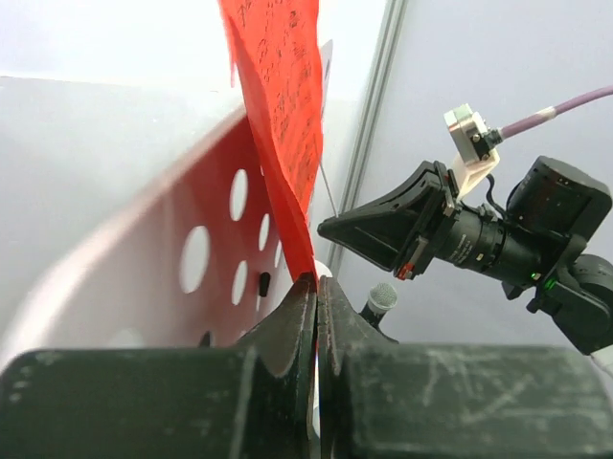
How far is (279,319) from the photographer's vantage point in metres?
0.10

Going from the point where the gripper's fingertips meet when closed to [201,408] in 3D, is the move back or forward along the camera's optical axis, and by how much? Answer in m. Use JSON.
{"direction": "back", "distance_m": 0.118}

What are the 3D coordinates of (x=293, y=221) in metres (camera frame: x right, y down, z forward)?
(-0.004, -0.003, 0.134)

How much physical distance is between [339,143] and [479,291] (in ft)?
1.51

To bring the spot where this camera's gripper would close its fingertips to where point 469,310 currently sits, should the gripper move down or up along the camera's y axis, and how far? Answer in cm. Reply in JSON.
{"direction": "down", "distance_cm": 15.8}

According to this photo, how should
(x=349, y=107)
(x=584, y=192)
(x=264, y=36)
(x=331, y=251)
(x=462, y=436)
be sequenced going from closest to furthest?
(x=462, y=436) < (x=264, y=36) < (x=584, y=192) < (x=349, y=107) < (x=331, y=251)

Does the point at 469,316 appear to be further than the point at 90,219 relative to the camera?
Yes

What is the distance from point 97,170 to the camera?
2.249 feet

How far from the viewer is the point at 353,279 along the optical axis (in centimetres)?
114.6

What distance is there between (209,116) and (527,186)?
0.58 metres

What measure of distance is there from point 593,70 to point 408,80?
1.193ft

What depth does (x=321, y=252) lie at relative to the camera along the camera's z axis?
1161mm

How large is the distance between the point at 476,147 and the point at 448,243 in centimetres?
8.7

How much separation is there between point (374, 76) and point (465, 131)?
674 millimetres

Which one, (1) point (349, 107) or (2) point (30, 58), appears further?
(1) point (349, 107)

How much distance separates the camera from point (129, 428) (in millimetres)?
31

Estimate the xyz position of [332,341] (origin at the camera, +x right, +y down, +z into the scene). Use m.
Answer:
(0.005, 0.023, 0.084)

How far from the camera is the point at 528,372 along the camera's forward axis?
1.27 inches

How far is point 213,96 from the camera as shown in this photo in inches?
29.58

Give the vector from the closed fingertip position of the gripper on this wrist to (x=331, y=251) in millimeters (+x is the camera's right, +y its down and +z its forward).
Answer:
(70, 44, 1016)

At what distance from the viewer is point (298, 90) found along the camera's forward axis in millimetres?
145

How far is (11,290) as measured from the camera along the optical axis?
0.69 metres

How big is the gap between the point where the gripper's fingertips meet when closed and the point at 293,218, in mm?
28

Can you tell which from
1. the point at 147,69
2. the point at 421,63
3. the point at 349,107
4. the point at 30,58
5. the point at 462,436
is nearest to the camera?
the point at 462,436

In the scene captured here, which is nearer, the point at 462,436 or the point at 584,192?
the point at 462,436

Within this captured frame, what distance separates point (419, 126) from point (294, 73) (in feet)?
2.73

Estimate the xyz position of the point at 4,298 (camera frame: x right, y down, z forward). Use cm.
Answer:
(-49.2, 11.3, 68.7)
